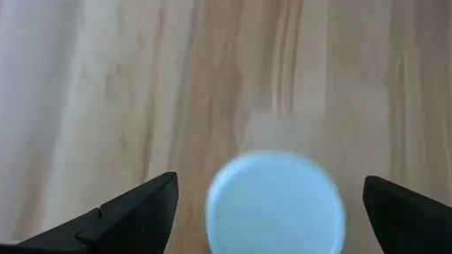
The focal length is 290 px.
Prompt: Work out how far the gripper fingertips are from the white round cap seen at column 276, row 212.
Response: Estimated at 36mm.

